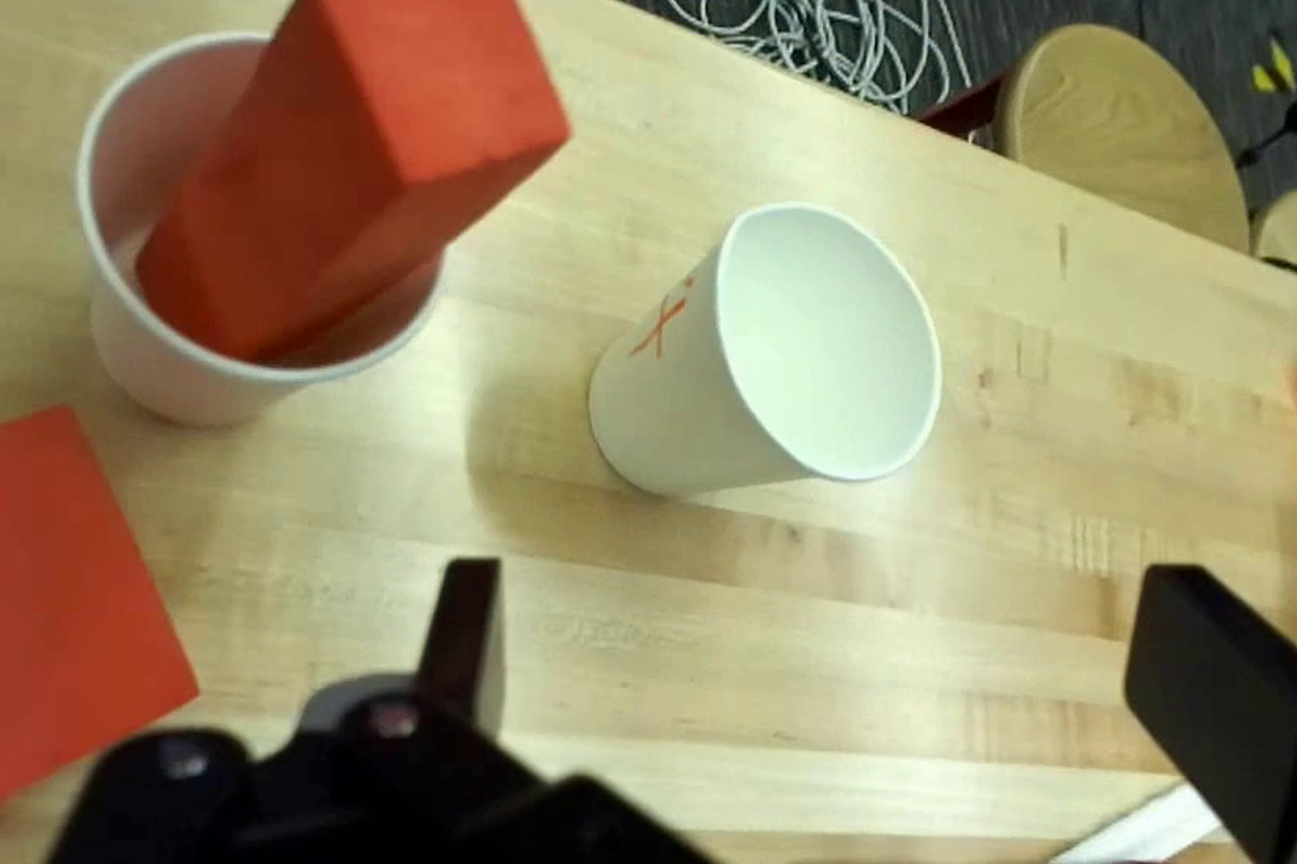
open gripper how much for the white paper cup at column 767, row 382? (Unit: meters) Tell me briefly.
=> Just about 0.102 m.
